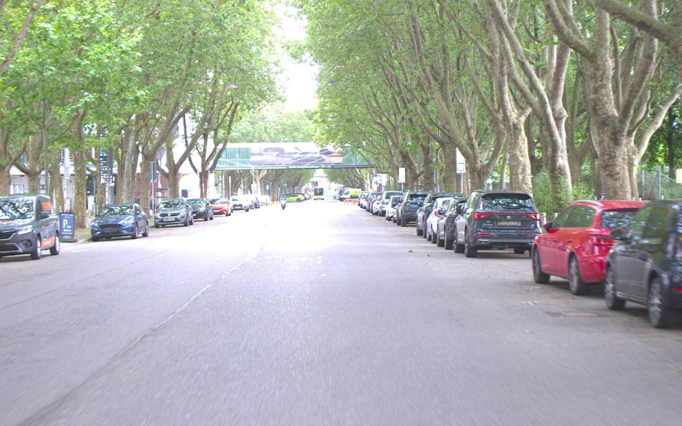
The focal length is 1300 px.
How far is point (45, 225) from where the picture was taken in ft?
112

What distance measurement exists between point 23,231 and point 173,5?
95.2ft

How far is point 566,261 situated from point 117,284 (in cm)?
792

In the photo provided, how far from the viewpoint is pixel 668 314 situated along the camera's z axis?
48.1 feet

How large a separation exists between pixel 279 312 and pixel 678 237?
5187mm

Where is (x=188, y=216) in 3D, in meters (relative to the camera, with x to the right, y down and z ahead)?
(-8.14, 0.18, 69.33)

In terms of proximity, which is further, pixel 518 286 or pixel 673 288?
pixel 518 286

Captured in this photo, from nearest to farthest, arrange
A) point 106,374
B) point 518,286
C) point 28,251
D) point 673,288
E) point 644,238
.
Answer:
point 106,374 → point 673,288 → point 644,238 → point 518,286 → point 28,251

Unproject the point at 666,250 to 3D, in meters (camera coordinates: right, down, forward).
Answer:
(3.73, 0.43, 14.91)

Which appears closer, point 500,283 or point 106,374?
point 106,374

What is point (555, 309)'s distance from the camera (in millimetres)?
17307

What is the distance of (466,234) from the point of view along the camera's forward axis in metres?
34.2

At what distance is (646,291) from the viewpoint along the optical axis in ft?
51.6

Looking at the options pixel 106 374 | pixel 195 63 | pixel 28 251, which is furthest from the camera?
pixel 195 63

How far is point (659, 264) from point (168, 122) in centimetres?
6621

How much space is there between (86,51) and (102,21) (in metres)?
3.75

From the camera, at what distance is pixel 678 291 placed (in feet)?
47.1

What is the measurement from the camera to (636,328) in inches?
584

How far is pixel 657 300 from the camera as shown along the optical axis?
15.2 metres

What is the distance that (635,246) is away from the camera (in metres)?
16.3

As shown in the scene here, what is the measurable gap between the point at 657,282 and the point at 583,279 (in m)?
4.46

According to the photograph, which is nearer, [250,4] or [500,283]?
[500,283]

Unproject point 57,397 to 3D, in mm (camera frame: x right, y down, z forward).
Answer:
(-2142, 1385, 9833)
